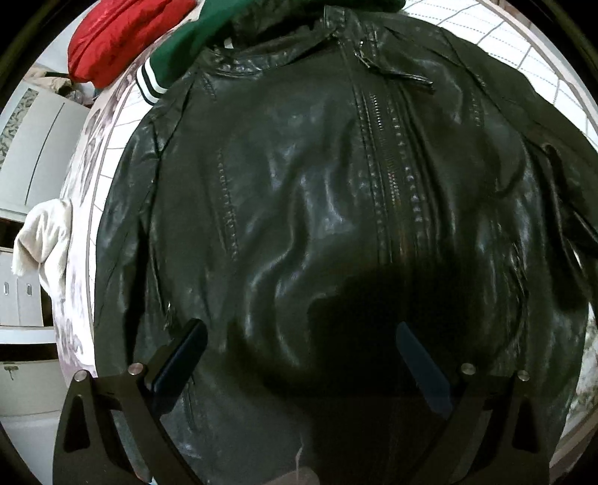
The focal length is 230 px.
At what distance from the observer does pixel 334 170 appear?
162 mm

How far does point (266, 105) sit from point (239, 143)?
0.046 meters

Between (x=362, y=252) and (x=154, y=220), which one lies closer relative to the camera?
(x=362, y=252)

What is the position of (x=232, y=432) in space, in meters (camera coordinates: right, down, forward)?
(-0.066, 0.175, 0.168)

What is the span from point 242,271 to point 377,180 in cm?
12.4

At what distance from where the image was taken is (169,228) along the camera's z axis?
0.688ft

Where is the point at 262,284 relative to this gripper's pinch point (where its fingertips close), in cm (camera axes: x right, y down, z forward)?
(-2.8, -1.2, 4.1)

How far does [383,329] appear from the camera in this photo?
139 millimetres

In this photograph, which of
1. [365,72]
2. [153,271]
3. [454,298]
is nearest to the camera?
[454,298]

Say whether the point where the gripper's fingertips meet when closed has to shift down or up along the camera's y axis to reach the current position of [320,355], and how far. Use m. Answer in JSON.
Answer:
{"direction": "down", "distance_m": 0.036}

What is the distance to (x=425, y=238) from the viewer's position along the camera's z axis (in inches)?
5.42

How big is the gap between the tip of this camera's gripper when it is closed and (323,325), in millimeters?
32

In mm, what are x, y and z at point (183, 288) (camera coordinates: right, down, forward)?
(-110, 32, 197)

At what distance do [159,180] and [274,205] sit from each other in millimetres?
158

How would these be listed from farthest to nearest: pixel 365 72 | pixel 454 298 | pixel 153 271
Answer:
pixel 153 271
pixel 365 72
pixel 454 298

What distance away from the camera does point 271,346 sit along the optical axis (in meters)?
0.163

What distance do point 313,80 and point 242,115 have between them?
0.077m

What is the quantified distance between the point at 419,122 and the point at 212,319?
23.9cm

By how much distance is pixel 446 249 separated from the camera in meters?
0.131

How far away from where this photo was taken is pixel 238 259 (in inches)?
7.11

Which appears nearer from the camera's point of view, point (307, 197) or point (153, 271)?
point (307, 197)

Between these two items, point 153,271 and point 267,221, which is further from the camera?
point 153,271

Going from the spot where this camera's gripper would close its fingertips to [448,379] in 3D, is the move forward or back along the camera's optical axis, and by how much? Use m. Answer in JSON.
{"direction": "back", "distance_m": 0.073}

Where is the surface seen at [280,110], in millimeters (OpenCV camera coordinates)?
(-17, -130, 178)

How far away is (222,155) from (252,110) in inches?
2.11

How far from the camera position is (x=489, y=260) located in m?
0.119

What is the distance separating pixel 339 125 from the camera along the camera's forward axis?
0.162 metres
